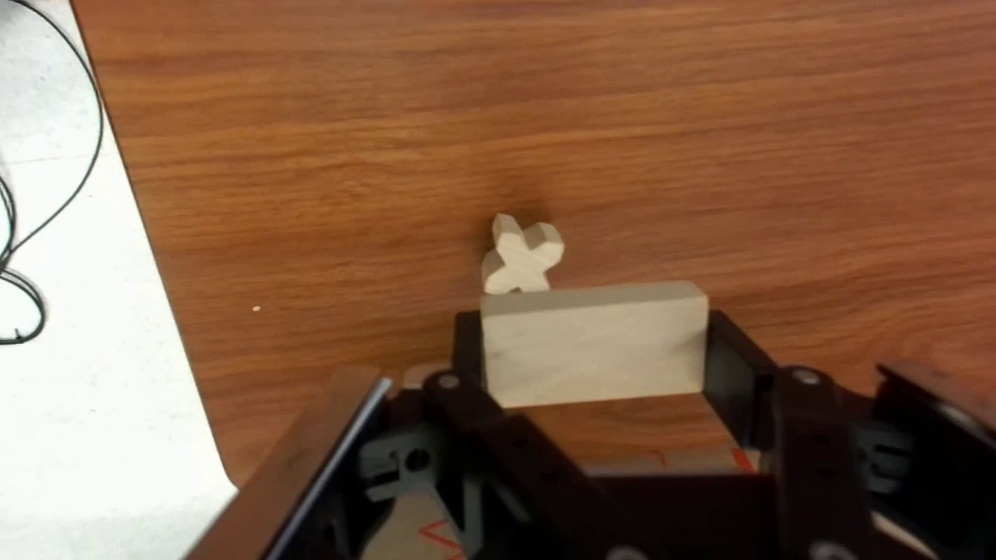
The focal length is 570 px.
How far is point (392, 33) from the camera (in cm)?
19.3
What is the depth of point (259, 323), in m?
0.232
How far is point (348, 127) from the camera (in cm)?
20.4
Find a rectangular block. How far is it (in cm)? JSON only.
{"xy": [596, 346], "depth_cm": 14.4}
